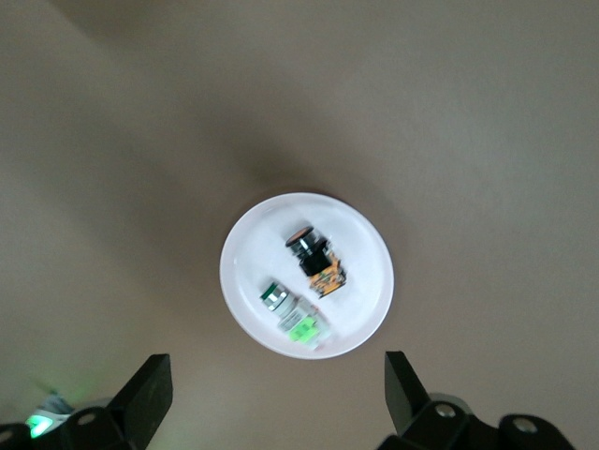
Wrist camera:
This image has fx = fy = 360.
Q1. The plate less wide than 3.9 inches? Answer yes or no.
A1. No

Q2. What's the range from the camera to the plate?
A2. The picture puts the plate at a depth of 16 inches.

